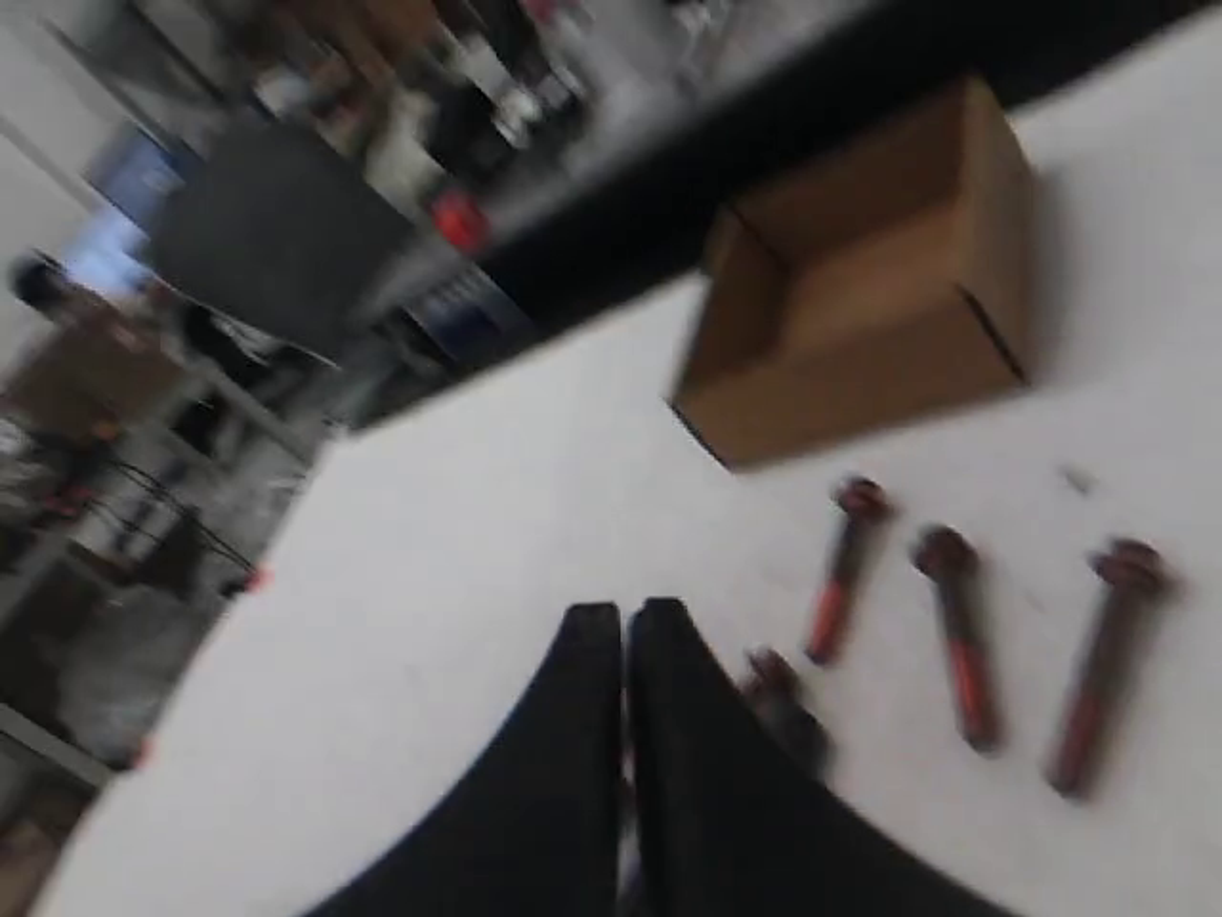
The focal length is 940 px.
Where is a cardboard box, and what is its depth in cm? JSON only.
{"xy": [905, 220], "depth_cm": 50.5}
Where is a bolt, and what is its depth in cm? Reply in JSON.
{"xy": [944, 554], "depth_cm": 33.1}
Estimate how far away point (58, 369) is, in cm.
218.0
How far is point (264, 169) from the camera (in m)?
1.566
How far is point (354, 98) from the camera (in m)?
3.352
